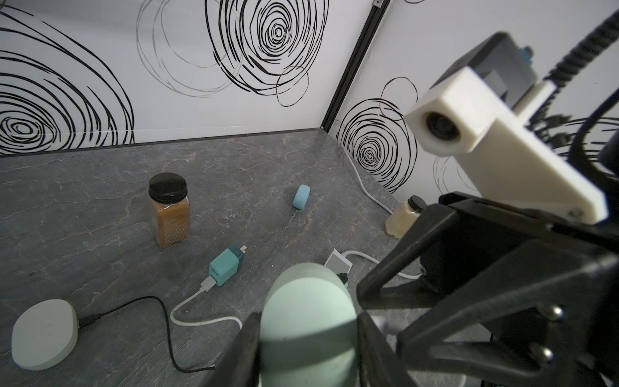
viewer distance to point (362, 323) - 3.3 in
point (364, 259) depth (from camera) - 18.4 in
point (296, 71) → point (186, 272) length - 22.1 in
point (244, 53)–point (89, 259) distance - 18.5 in
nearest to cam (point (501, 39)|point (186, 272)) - point (501, 39)
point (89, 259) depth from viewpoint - 11.3 in
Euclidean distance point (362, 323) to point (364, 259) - 16.0 in
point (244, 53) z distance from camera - 19.9 in
